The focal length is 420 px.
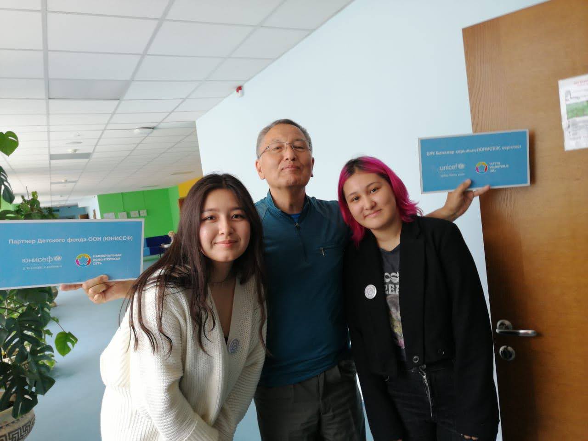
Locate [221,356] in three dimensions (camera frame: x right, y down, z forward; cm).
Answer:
(-21, 40, 125)

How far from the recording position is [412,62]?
248 centimetres

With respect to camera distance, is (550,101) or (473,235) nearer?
(550,101)

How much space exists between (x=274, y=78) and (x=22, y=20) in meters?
2.01

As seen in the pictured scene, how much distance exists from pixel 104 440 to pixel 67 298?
30.1 feet

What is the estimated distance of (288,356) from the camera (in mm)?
1516

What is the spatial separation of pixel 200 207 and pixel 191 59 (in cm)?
270

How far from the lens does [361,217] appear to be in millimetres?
1448

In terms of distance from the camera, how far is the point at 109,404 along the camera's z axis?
50.3 inches

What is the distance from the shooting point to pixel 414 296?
1.34 m

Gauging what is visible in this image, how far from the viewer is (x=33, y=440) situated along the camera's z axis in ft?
10.5

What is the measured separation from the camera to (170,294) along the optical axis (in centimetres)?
120

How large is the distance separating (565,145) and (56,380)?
15.7 feet

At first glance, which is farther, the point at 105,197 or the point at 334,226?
the point at 105,197

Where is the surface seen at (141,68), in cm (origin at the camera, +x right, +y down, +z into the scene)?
(-131, -131, 365)

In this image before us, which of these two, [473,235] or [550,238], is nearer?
[550,238]

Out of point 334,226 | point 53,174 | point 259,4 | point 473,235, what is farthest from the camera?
point 53,174

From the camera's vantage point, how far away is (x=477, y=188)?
5.00ft

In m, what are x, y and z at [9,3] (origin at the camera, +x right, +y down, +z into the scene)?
(-1.61, -1.23, 2.41)

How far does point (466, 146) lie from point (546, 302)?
617 millimetres

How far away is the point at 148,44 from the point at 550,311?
10.1 feet

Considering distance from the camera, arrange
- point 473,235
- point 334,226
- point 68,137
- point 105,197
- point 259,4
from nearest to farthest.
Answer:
point 334,226 → point 473,235 → point 259,4 → point 68,137 → point 105,197

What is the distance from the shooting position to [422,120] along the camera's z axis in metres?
2.48
